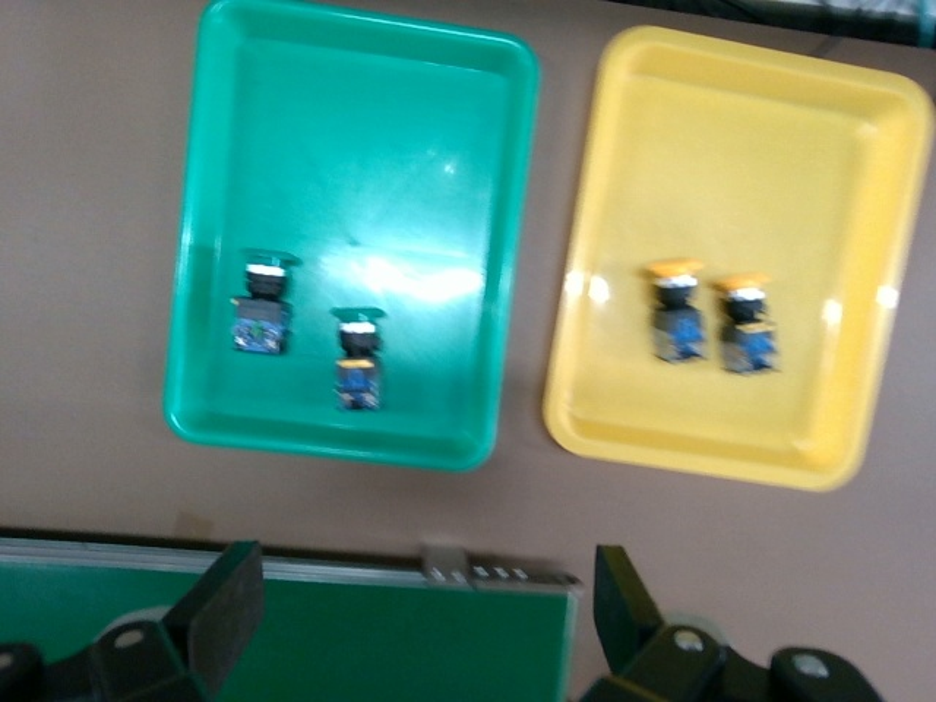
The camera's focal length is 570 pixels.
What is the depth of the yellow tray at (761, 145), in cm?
44.8
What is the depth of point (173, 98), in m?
0.435
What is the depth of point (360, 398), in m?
0.426
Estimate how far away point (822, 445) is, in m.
0.475
